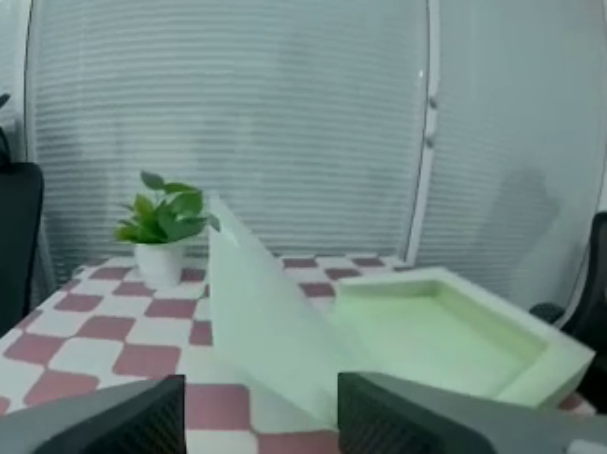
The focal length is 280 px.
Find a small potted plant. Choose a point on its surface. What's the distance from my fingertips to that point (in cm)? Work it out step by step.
Where the fingertips would meet: pixel (285, 371), depth ≈ 11.0 cm
Small potted plant: pixel (163, 218), depth ≈ 47.2 cm
Forward = object depth - fingertip depth = 47.2 - 11.0 = 36.2 cm
Right of the fingertips ≈ -18.9 cm
Down from the fingertips ≈ -9.8 cm
Distance = √(forward² + right² + down²) = √(36.2² + (-18.9)² + (-9.8)²) = 42.0 cm
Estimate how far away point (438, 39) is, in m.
0.588
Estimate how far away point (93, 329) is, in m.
0.389
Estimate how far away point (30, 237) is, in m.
0.495
